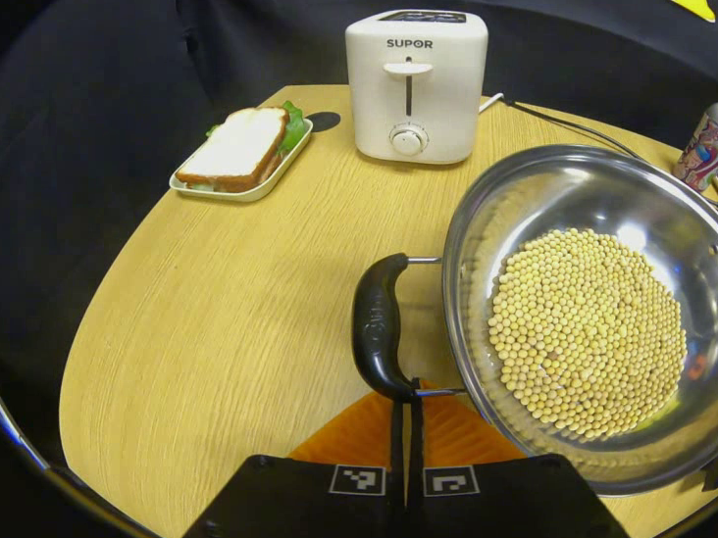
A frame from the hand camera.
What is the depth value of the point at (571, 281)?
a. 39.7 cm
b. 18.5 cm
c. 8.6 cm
b. 18.5 cm
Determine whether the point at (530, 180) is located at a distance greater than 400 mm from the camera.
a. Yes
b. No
b. No
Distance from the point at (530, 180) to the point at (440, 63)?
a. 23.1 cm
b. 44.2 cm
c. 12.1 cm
c. 12.1 cm
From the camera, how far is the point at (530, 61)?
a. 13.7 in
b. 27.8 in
a. 13.7 in
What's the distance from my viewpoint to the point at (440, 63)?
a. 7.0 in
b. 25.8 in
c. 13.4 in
a. 7.0 in
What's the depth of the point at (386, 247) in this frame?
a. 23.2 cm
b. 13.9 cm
a. 23.2 cm
